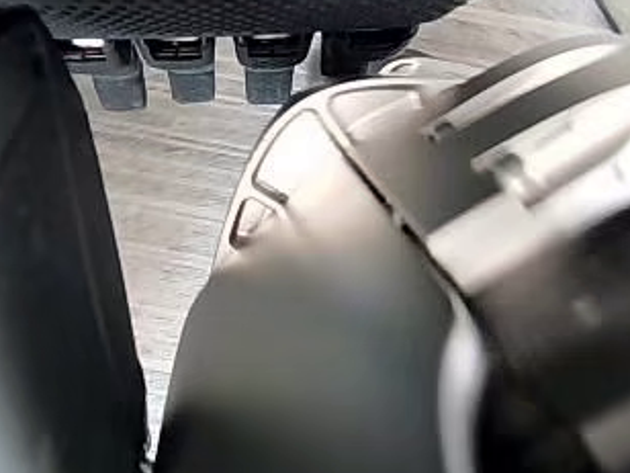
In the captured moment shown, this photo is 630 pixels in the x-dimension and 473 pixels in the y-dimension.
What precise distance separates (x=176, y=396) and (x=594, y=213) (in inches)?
2.45

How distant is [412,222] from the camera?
93 millimetres

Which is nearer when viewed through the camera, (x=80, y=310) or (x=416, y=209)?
(x=80, y=310)

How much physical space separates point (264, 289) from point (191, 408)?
21mm

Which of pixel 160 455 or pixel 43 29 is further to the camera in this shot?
pixel 160 455

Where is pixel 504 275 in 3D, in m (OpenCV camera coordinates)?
(0.024, 0.005, 0.087)

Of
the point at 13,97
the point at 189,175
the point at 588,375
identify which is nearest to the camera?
the point at 13,97

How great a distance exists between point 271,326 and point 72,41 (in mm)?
54

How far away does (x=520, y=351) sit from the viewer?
7.9 centimetres

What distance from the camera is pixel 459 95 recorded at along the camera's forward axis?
0.363 ft

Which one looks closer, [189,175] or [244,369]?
[244,369]

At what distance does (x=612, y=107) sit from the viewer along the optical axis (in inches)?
3.99

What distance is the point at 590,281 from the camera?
0.278 ft

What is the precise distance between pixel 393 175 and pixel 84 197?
0.172 feet

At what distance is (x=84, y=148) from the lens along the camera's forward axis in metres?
0.064

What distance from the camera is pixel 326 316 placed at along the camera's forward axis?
0.085 m

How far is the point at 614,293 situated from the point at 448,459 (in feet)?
0.100

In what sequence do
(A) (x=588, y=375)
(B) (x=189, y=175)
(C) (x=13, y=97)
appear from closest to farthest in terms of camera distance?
(C) (x=13, y=97)
(A) (x=588, y=375)
(B) (x=189, y=175)

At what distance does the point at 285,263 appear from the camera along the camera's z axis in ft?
0.306

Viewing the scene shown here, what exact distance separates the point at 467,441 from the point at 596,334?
21 millimetres

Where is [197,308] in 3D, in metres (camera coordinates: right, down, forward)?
(-0.018, 0.011, 0.095)

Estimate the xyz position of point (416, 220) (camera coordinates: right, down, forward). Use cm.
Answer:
(1.4, -0.3, 9.3)

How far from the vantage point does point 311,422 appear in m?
0.072
